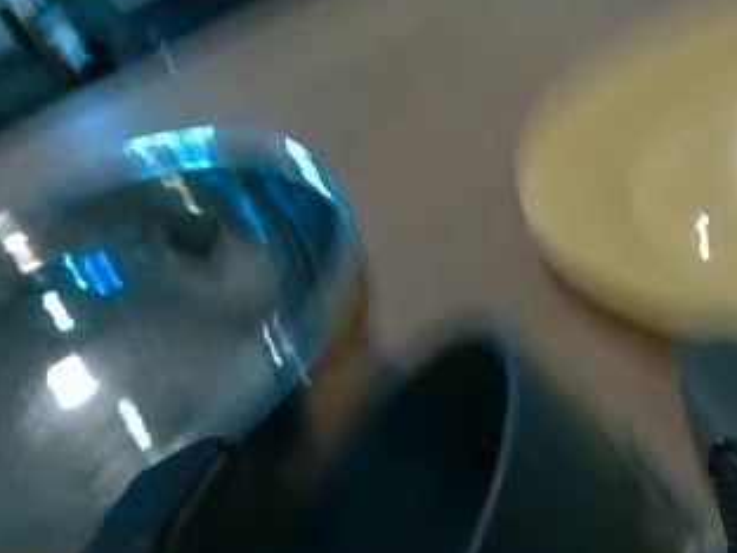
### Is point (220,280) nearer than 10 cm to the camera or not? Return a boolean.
False

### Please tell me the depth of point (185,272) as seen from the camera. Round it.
Approximately 27 cm.

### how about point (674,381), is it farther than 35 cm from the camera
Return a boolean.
False

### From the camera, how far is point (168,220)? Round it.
Approximately 27 cm.

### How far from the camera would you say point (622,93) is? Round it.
Approximately 34 cm.

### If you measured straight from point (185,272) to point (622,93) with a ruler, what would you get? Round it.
Approximately 17 cm.

